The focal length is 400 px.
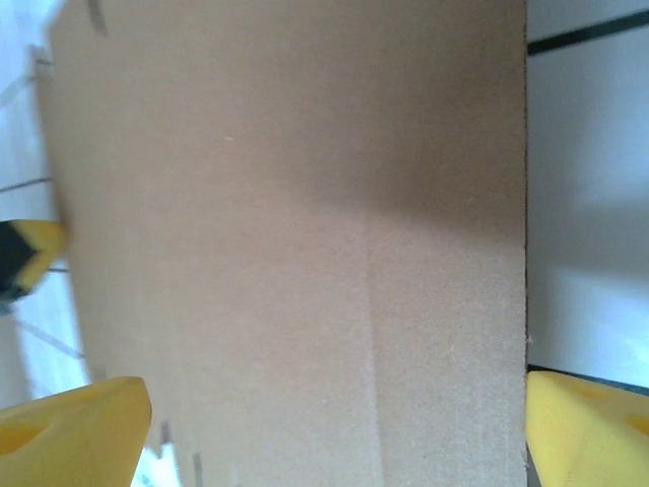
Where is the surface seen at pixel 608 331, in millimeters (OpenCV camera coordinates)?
(83, 24, 116)

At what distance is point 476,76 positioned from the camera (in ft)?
0.403

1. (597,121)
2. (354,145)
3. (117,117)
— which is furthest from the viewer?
(117,117)

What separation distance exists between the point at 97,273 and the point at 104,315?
0.040m

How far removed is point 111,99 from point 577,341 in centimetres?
31.8

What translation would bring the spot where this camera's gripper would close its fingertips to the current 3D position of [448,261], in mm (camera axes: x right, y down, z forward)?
(41, -30, 46)

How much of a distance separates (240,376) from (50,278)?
1.200 ft

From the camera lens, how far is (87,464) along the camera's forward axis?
0.072m

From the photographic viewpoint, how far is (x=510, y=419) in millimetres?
134

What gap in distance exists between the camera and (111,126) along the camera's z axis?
0.297m

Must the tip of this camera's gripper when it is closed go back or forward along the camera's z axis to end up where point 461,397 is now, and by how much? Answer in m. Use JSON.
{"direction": "forward", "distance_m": 0.051}

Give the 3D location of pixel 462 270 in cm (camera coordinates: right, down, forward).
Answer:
(4.7, 0.8, 13.6)

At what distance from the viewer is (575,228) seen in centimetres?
11.6

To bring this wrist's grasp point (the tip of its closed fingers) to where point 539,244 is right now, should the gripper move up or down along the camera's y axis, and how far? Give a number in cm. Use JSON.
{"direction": "up", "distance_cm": 3.6}

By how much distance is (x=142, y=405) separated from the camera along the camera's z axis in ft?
0.300

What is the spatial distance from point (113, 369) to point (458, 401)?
35.7cm

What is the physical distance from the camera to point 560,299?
4.82 inches

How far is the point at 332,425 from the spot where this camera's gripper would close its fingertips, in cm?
11.2

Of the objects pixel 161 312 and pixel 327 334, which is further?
pixel 161 312

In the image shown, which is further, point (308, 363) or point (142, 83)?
point (142, 83)

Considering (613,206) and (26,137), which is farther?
(26,137)

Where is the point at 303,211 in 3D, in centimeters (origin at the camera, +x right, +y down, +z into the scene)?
(-0.9, -1.6, 18.1)

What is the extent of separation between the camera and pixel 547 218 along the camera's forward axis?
0.397 feet

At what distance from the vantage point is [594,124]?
0.109 metres

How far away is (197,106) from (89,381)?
0.374m

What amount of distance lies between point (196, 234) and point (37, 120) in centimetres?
29.2

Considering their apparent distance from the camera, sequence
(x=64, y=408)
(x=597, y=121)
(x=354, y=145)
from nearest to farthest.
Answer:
1. (x=64, y=408)
2. (x=597, y=121)
3. (x=354, y=145)
